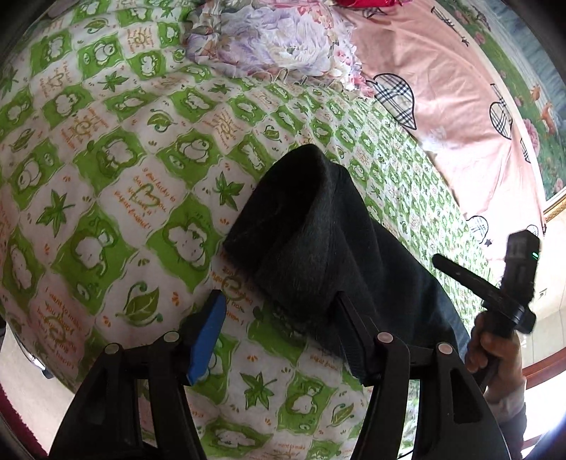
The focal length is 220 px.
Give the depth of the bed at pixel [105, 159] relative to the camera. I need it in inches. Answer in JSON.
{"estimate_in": 3.9}

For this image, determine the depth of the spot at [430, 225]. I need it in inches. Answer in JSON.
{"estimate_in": 16.2}

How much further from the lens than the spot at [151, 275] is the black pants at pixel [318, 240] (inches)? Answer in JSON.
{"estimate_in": 1.0}

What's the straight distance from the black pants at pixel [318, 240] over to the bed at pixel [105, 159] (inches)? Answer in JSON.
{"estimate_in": 5.7}

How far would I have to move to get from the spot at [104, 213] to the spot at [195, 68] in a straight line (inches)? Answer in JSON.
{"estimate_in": 7.7}

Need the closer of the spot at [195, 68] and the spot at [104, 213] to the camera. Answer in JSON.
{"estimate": "spot at [104, 213]"}

